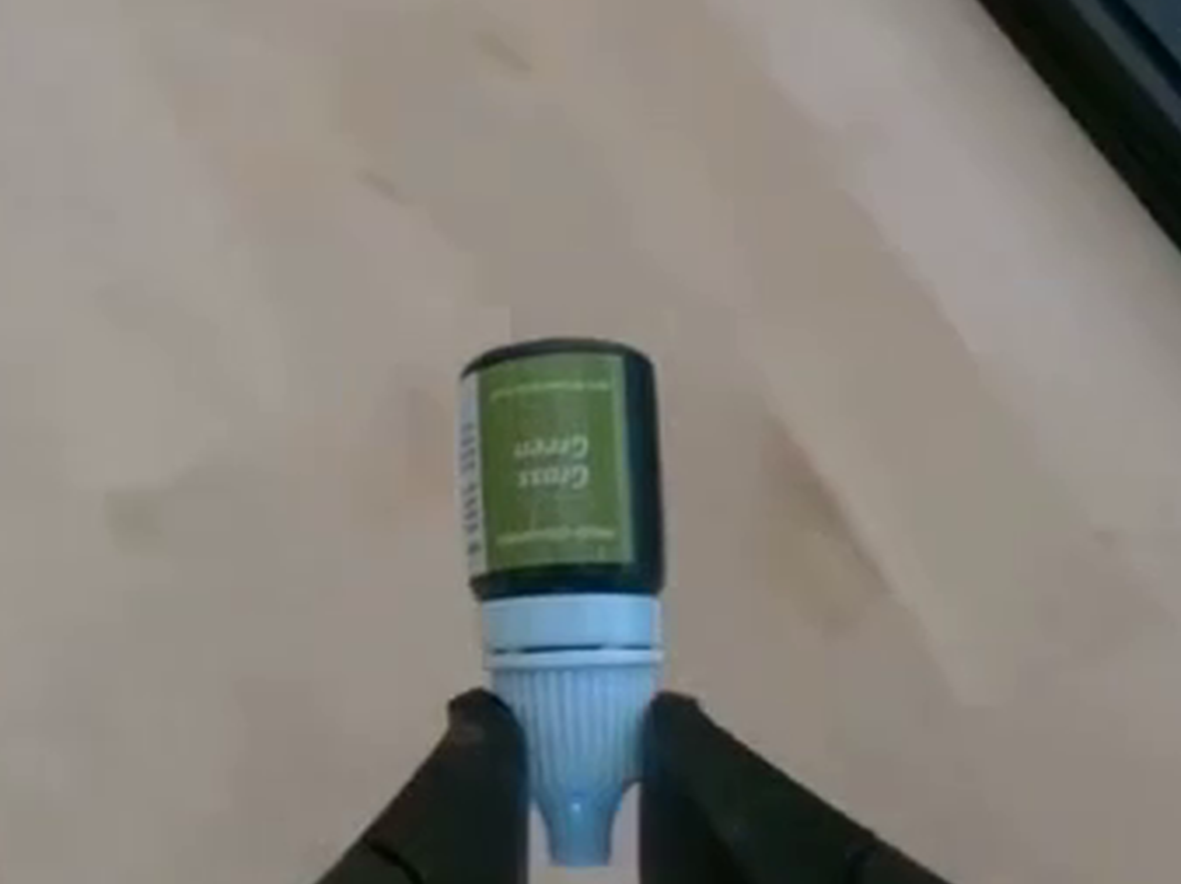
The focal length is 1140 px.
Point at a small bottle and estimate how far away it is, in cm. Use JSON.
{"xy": [560, 393], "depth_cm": 10.2}
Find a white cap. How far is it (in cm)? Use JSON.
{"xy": [574, 644], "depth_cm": 10.0}
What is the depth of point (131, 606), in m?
0.23
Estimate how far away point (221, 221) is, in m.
0.26
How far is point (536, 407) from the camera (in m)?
0.10
